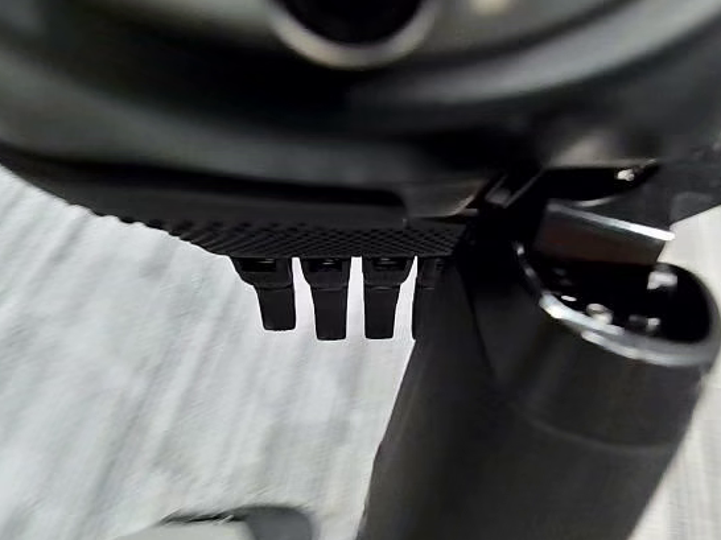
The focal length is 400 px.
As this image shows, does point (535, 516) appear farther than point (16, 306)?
No

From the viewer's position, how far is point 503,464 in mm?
68

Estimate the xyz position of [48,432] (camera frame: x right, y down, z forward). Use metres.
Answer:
(-0.415, 0.216, 0.527)

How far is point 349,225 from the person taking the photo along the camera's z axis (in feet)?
0.244

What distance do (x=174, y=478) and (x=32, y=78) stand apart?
598 millimetres

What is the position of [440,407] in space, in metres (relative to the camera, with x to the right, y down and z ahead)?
(0.016, 0.027, 0.077)

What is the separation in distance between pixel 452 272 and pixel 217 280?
0.613 m

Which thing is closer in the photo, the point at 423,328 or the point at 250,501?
the point at 423,328

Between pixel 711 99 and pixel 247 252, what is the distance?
8.8 cm

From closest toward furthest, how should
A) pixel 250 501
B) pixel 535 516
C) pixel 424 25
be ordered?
pixel 424 25 → pixel 535 516 → pixel 250 501

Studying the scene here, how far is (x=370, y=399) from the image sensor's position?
59.2cm

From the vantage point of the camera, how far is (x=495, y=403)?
67mm

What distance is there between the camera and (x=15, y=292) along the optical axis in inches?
23.52

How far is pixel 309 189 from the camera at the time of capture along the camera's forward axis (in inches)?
2.48

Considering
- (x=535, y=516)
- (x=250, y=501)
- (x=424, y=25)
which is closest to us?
(x=424, y=25)

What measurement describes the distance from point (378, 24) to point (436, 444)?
0.070 meters

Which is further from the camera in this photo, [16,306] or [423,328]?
[16,306]

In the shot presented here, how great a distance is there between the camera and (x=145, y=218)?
0.069 meters

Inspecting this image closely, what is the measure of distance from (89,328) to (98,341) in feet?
0.084

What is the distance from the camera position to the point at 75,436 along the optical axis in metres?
0.529

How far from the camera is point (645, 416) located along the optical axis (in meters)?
0.058

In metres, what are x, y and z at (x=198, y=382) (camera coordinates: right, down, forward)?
(-0.233, 0.163, 0.573)

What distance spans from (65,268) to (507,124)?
2.410ft
